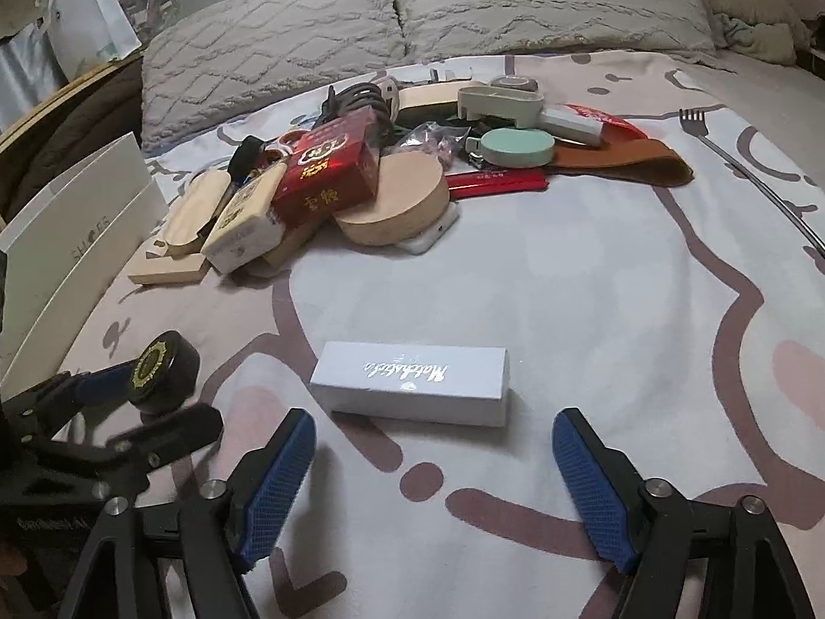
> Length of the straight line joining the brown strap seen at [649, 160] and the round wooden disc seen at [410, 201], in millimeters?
150
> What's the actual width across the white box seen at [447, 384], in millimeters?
25
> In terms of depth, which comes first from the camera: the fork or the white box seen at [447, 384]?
white box
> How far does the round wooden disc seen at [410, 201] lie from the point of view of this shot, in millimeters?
181
